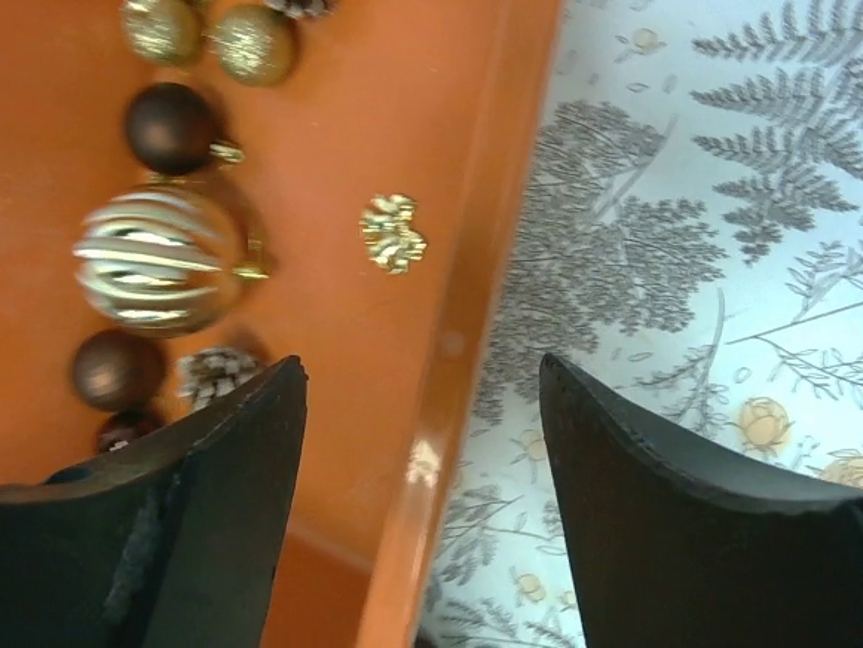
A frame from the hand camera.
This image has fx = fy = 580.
Would the gold-and-white striped ball at x=161, y=250 be cut away before the middle if you cropped the photo bit by bit from its right side?
Answer:
no
Should a hand pushing the gold ribbed ball at x=253, y=39 toward the gripper rest on its right side, camera's view?
Answer:
no
To slide the frosted pinecone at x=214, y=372 away from the centre of the photo, which side of it should you push on, right or left?
Answer:
right
